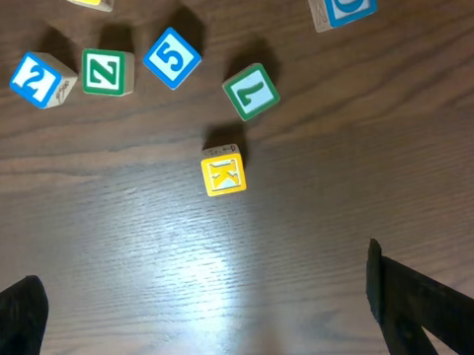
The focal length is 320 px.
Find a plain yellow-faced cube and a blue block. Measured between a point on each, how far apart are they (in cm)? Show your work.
Plain yellow-faced cube: at (222, 163), depth ≈ 24.0 cm
Blue block: at (36, 79), depth ≈ 22.5 cm
Gap across the image ≈ 14.5 cm
Depth gap = 24.0 − 22.5 = 1.5 cm
Straight-line distance = √(gap across the image² + depth gap²) = √(14.5² + 1.5²) = 14.6 cm
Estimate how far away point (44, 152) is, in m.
0.274
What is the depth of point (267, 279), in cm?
30.7
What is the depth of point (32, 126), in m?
0.267
